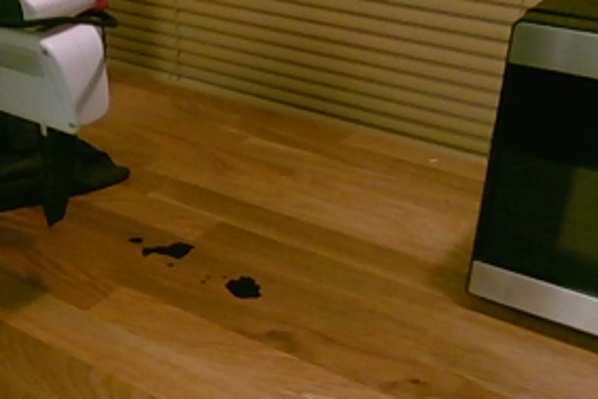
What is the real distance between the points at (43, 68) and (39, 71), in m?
0.005
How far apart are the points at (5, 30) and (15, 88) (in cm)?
5.0
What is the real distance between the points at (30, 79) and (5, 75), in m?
0.03
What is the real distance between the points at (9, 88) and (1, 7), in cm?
7.2
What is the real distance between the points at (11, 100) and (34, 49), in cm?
5.4
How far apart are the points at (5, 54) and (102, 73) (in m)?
0.07
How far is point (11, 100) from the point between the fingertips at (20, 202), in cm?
11.3
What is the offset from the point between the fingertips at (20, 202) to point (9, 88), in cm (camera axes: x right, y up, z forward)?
1.4, 7.9, -9.2
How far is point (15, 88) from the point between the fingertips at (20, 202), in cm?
12.6
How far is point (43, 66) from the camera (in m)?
0.60
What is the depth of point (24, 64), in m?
0.61
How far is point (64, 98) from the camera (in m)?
0.59
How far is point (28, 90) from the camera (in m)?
0.62
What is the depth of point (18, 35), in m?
0.58
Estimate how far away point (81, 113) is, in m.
0.60
